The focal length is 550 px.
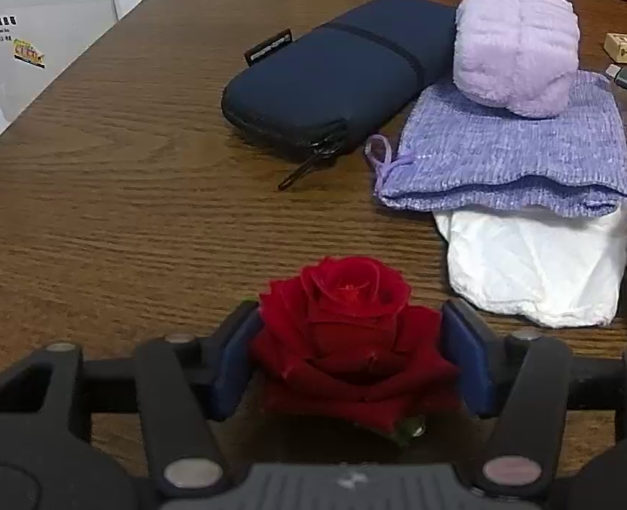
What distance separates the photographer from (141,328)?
0.578ft

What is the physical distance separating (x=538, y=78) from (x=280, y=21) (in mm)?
186

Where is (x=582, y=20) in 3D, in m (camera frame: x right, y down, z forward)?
(0.186, -0.159, 0.320)

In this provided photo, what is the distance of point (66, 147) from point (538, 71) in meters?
0.22

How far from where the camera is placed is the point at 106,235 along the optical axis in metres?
0.21

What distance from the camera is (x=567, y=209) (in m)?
0.17

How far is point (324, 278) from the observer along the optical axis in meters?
0.14

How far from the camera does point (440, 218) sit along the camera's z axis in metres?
0.19

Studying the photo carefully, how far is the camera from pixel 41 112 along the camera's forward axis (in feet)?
0.90

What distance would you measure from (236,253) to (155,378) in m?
0.11

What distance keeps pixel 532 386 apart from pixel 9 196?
0.763 ft

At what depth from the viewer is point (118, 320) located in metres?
0.18

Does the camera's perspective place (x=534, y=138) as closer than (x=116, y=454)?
No

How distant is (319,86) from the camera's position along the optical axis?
22.0cm

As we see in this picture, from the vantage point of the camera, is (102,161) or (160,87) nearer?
(102,161)

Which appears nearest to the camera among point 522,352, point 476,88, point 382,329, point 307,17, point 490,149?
point 522,352

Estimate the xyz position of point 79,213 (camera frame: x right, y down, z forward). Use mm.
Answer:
(-99, -15, 215)
